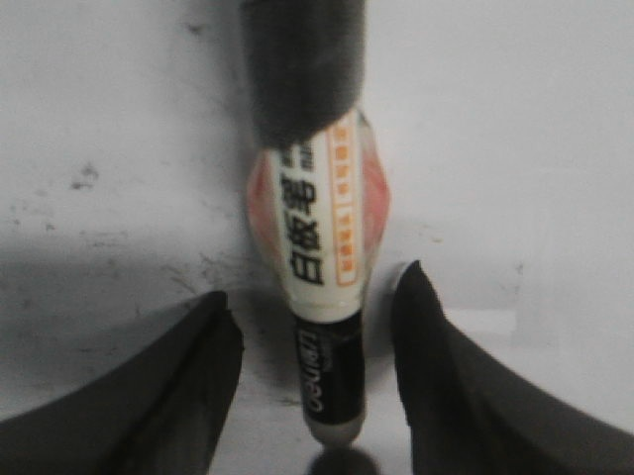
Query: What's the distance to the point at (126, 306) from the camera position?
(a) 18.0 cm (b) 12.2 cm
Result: b
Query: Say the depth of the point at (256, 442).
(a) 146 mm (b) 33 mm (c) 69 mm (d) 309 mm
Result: a
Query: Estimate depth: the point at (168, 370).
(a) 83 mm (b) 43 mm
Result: a
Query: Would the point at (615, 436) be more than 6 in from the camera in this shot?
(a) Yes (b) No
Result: b
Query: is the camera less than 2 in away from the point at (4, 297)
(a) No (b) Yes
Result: a
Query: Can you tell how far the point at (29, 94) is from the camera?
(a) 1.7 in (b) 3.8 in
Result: b
